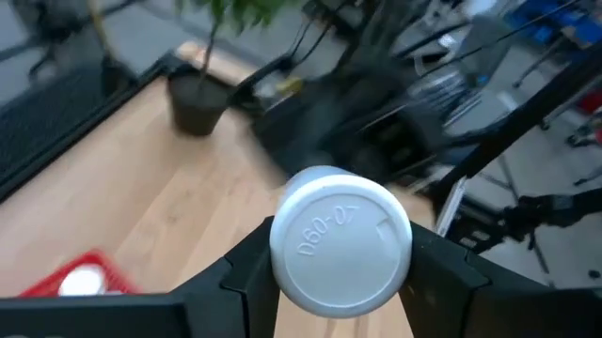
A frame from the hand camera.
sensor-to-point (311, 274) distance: 83 millimetres
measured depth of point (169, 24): 2172 millimetres
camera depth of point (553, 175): 3213 millimetres
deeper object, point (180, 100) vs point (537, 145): point (537, 145)
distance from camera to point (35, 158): 440 millimetres
